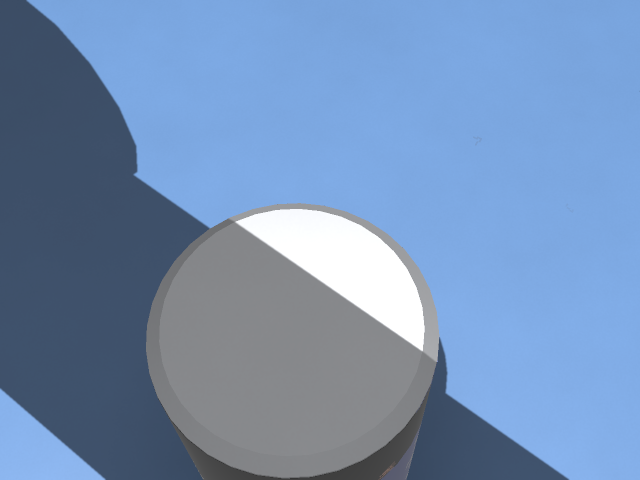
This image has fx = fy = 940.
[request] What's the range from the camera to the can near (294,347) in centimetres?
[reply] 23.2
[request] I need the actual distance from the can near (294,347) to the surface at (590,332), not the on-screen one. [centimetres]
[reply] 15.9
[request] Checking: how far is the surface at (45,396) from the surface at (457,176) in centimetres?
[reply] 18.0
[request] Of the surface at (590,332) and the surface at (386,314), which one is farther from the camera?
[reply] surface at (590,332)
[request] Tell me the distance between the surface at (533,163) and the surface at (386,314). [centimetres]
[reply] 17.1
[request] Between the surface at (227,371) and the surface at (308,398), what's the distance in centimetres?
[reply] 2.1
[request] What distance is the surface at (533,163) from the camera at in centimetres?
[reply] 38.3
